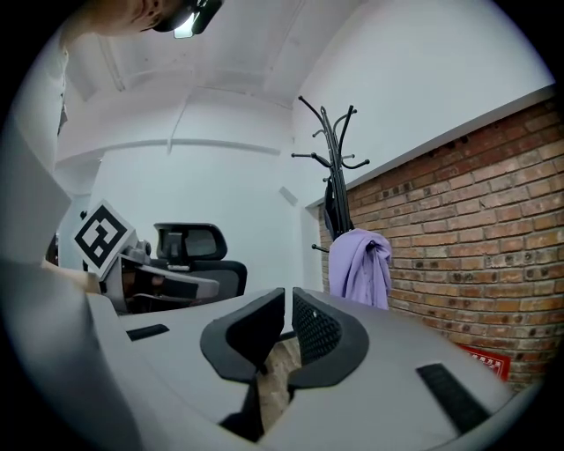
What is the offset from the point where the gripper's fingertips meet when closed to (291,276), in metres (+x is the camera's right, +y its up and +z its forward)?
(0.069, -0.468, 1.175)

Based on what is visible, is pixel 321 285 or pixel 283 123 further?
pixel 283 123

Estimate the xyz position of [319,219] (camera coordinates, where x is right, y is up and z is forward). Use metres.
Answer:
(0.353, 0.046, 1.342)

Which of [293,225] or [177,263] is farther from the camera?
[293,225]

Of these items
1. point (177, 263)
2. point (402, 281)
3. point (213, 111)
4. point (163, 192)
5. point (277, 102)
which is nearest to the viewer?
point (177, 263)

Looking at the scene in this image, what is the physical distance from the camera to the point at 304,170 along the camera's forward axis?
130.8 centimetres

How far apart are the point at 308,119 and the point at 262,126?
59.0 centimetres

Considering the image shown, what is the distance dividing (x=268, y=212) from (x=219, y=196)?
1.634 feet

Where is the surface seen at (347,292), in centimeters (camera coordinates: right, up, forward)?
(18.0, -19.8, 33.7)

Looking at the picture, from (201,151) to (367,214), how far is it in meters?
1.648

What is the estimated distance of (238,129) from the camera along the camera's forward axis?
1.311 m

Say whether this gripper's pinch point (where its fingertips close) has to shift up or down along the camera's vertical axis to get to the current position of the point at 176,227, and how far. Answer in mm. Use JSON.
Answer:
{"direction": "up", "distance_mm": 40}

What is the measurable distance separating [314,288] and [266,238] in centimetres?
68.2

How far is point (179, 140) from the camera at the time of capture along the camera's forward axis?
3.536 feet

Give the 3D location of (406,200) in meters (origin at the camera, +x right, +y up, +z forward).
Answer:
(0.646, 0.127, 0.557)

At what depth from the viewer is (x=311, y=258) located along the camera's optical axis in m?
1.266

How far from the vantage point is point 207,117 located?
1198 mm

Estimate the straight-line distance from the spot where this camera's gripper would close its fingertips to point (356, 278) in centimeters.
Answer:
33.0

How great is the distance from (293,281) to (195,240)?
1.048 meters

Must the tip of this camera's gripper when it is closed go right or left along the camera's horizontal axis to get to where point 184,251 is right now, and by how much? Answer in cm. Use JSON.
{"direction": "left", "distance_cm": 36.5}

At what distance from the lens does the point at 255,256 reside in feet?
3.950

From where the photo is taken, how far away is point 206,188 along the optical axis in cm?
115.0

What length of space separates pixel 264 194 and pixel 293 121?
117.4 cm

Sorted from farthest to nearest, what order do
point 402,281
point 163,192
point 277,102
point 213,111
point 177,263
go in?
point 277,102 > point 213,111 > point 163,192 > point 402,281 > point 177,263

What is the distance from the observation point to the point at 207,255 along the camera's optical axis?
50.7 cm

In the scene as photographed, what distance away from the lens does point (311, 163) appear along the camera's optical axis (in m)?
1.179

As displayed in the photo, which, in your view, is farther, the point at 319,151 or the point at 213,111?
the point at 213,111
